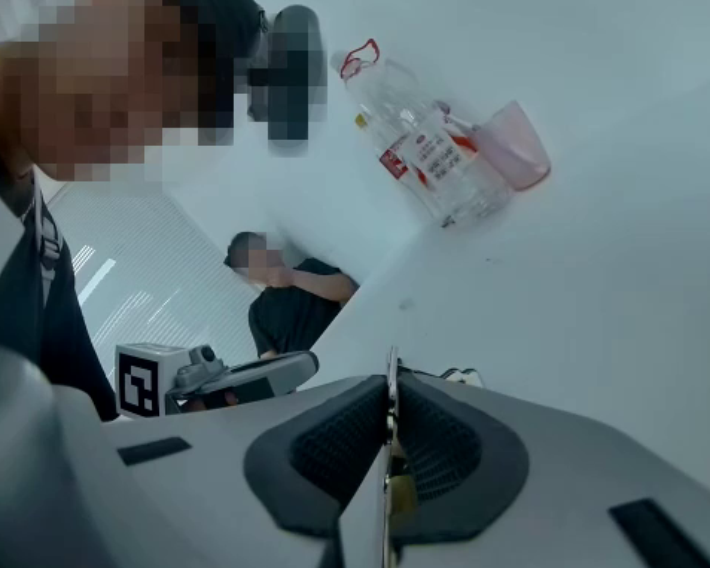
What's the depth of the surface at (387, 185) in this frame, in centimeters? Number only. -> 46.5
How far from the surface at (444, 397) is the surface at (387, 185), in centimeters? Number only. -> 47.2
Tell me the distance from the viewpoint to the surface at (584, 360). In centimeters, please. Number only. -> 7.1
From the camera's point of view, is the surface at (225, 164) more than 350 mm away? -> Yep
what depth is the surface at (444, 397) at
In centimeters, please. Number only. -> 7.5
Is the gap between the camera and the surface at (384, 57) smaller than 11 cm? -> Nope
